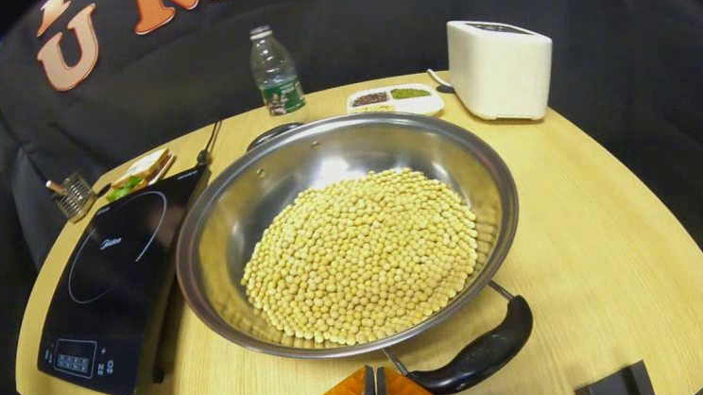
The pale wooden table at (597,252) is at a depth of 18 cm.
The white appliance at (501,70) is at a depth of 32 cm.
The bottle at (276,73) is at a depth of 37 cm.
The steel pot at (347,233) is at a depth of 23 cm.
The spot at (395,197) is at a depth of 25 cm.
